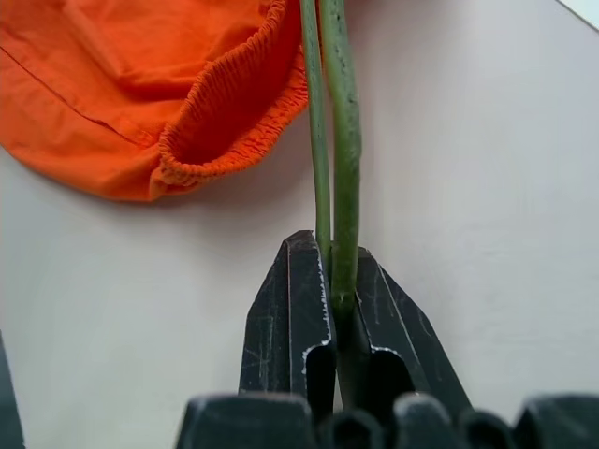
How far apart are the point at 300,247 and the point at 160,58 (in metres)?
0.172

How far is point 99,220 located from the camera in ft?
0.587

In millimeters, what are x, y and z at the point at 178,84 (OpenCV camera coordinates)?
(-59, -69, 184)

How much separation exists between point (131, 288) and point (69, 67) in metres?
0.135

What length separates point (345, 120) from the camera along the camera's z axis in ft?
0.207

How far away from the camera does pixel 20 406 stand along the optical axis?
0.476 feet

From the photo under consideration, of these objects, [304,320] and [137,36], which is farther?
[137,36]

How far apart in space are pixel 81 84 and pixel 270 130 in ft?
0.411

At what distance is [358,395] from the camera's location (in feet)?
0.207

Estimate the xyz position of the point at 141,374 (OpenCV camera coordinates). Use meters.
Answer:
(-0.062, 0.061, 0.148)

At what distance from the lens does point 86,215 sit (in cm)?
18.0

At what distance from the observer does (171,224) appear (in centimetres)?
17.5

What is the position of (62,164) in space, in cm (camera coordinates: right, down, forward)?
(-11.3, -2.8, 17.7)

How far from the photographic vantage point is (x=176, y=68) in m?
0.189

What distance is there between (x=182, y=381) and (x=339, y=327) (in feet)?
0.343

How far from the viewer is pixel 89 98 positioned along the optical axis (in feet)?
0.635

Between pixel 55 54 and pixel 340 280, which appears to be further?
pixel 55 54

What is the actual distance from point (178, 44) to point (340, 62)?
0.564ft

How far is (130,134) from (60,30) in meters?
0.102

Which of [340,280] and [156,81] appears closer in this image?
[340,280]

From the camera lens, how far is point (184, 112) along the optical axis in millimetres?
135
